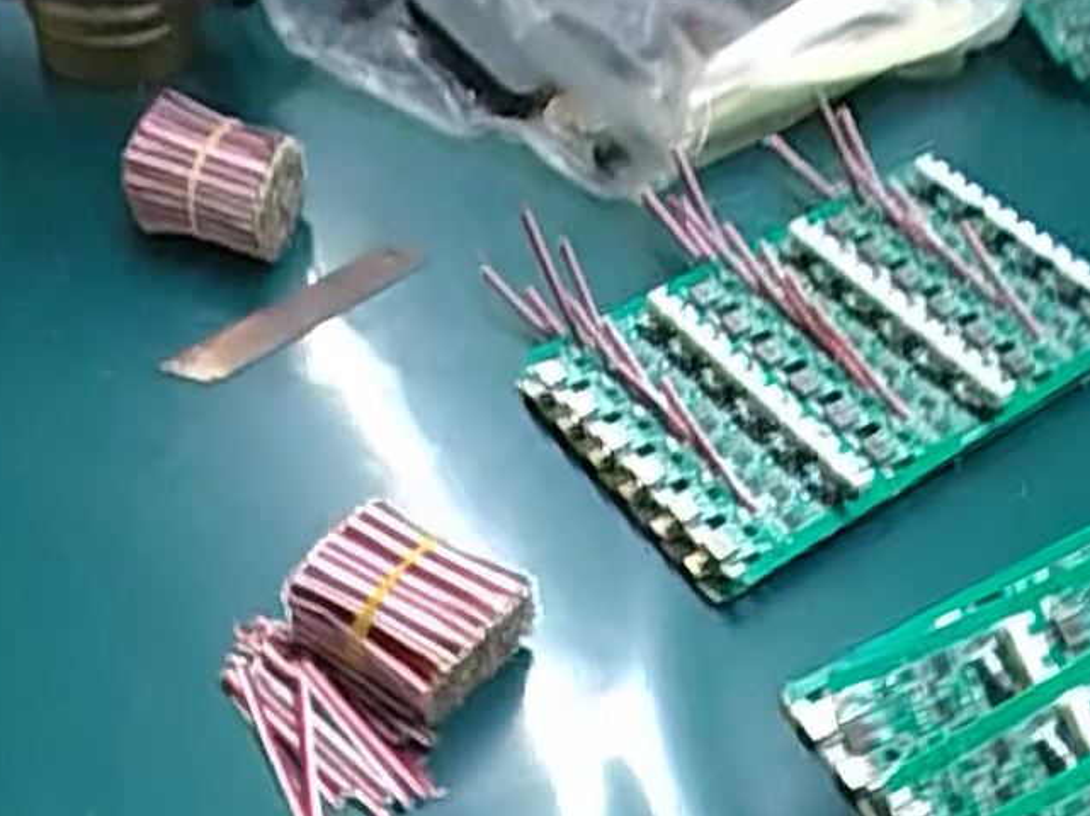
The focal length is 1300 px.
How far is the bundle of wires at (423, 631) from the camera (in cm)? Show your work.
Edge pixels: (312, 545), (496, 673)
Actual span ~ 5.9 cm
Apparent span = sqrt((496 - 312)**2 + (673 - 545)**2) = 224 px
Depth = focal length * actual span / apparent span = 1300 * 5.9 / 224 = 34.2 cm
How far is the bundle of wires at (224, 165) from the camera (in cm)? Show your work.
Edge pixels: (125, 147), (301, 215)
Actual span ~ 6.6 cm
Apparent span = sqrt((301 - 125)**2 + (215 - 147)**2) = 189 px
Depth = focal length * actual span / apparent span = 1300 * 6.6 / 189 = 45.4 cm
